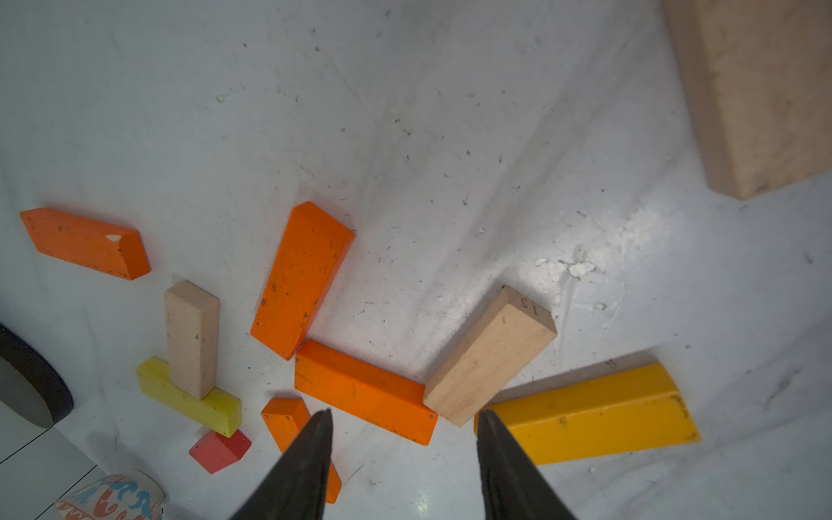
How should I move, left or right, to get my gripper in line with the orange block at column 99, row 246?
left
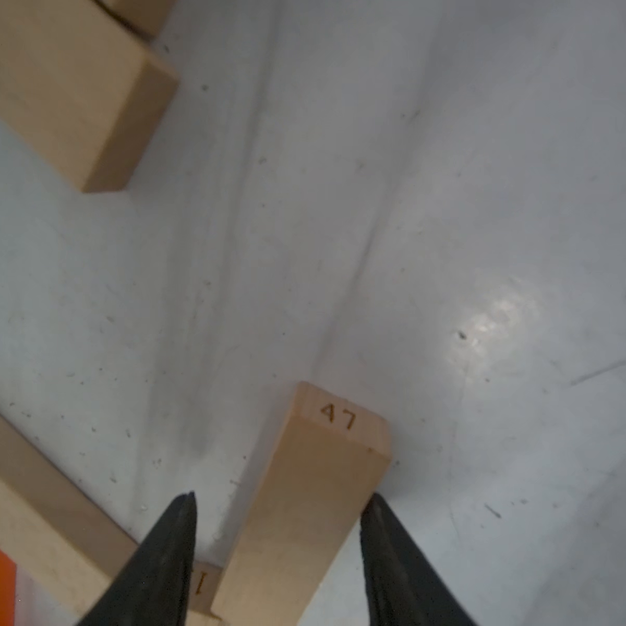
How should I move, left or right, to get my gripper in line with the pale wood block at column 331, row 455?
right
